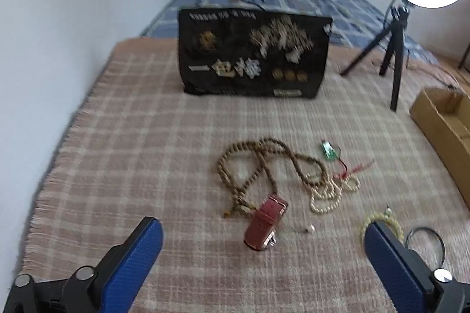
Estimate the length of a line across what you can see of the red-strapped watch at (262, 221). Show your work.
True size ≈ 2.3 cm
Edges: (252, 218), (276, 226)
Apparent size = √((276 − 252)² + (226 − 218)²) = 25 px
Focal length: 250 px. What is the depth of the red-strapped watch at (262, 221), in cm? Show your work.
Distance from the camera = focal length × true size ÷ apparent size = 250 × 2.3 ÷ 25 = 23.0 cm
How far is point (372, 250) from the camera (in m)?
0.10
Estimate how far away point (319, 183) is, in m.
0.30
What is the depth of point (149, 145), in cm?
32.5
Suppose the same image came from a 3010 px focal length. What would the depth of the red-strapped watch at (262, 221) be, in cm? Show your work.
Distance from the camera = focal length × true size ÷ apparent size = 3010 × 2.3 ÷ 25 = 276.9 cm
